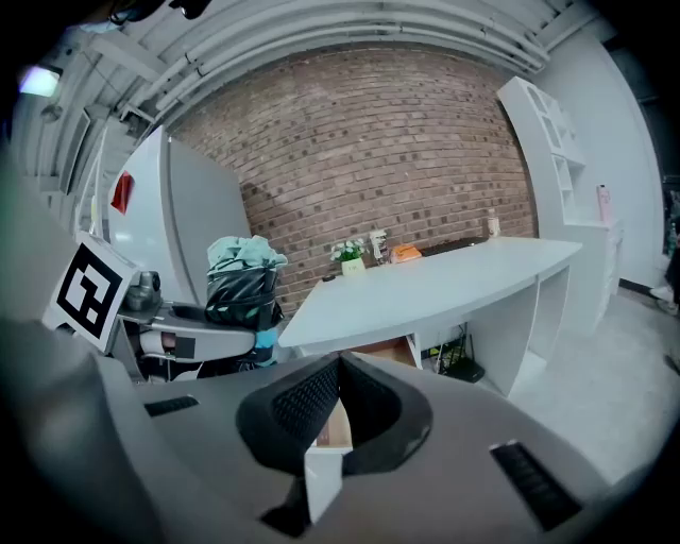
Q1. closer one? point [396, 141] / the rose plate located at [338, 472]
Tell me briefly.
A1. There isn't a rose plate in this view.

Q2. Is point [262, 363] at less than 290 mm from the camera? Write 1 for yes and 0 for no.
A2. 1

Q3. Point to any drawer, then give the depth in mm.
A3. [385, 350], 501 mm

